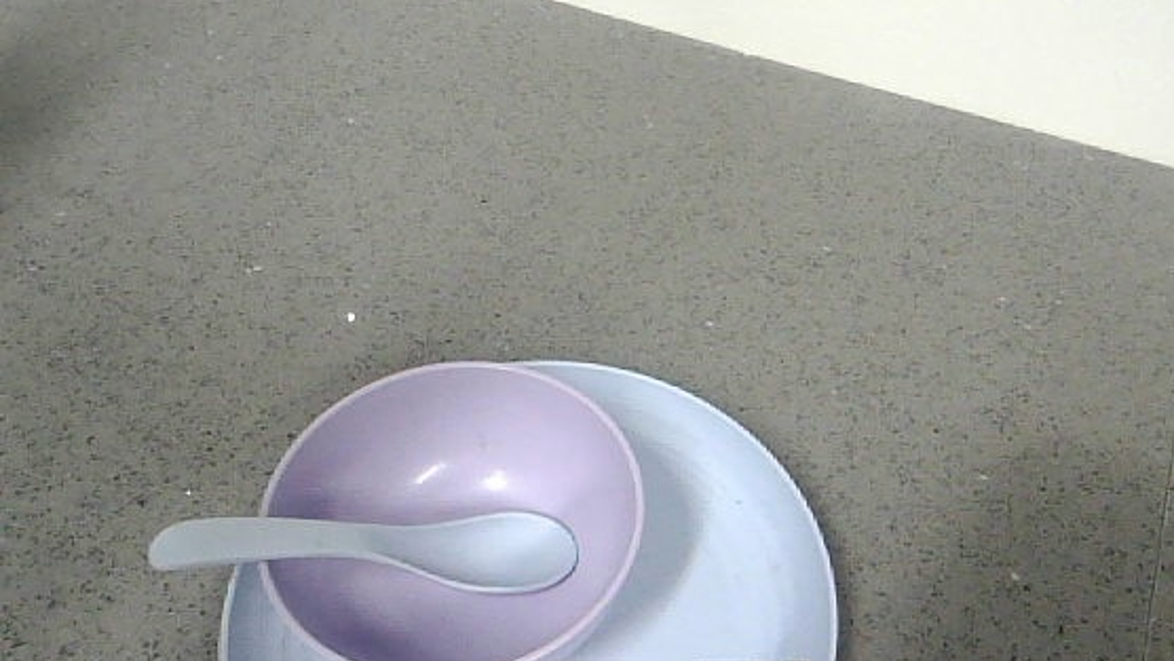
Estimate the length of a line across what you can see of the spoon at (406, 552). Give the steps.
True size: about 14.6 cm
Endpoints: (148, 552), (577, 552)
Apparent size = 577 - 148 = 429 px
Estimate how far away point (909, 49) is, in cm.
58.7
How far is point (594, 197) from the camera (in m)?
0.546
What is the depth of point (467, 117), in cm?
57.9
